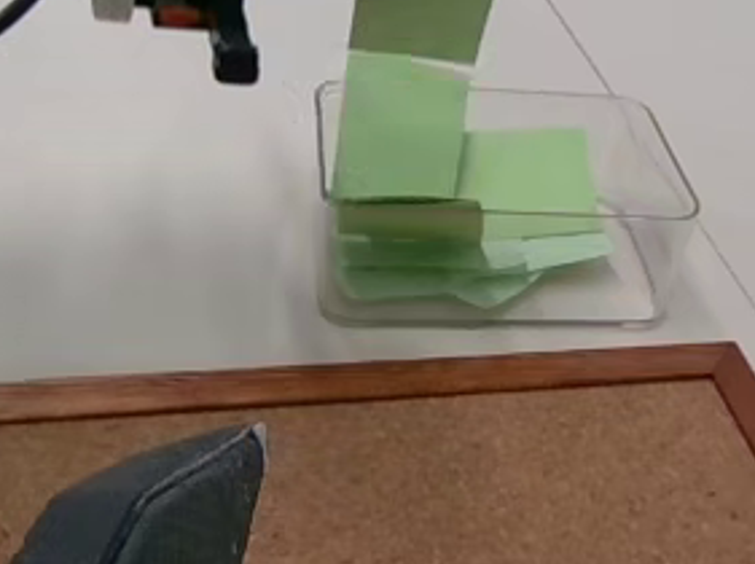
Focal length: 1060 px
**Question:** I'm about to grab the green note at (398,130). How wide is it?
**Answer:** 2.0 inches

